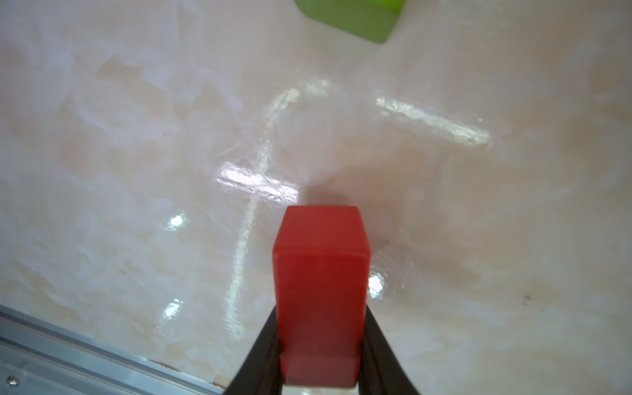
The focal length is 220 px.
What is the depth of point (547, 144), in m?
0.080
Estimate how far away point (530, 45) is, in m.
0.072
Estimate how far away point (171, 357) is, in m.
0.147
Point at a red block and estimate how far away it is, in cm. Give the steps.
Pixel: (321, 255)
Endpoints: (276, 296), (366, 297)
Size in the image = √((366 − 276)² + (297 − 296)²) = 90 px
True size ≈ 2.8 cm
Depth = focal length × true size / size in the image = 220 × 2.8 / 90 = 6.8 cm
